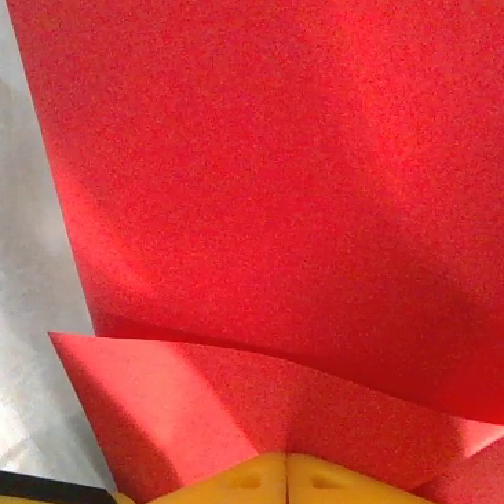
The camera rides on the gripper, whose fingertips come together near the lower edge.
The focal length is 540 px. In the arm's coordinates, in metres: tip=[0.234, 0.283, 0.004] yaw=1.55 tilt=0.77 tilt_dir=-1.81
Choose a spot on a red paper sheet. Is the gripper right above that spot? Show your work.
Red paper sheet: pixel (294, 132)
Spot straight below the gripper: (292, 478)
Error right in the image ≈ 0.001 m
Error up in the image ≈ 0.058 m
Image right, in the arm's axes = (cos(yaw), sin(yaw)) = (cos(1.55), sin(1.55)) = (0.021, 1.000)
Image up, in the arm's axes = (-sin(yaw), cos(yaw)) = (-1.000, 0.021)
Move = error right · image right + error up · image up = 0.001 · (0.021, 1.000) + 0.058 · (-1.000, 0.021) = (-0.058, 0.002) m
Target = tip + move = (0.234, 0.283) + (-0.058, 0.002) = (0.176, 0.285) m
Length of the move = √((-0.058)² + 0.002²) = 0.058 m
Lined up (within 0.02 m)? 0.058 ≥ 0.02, so no
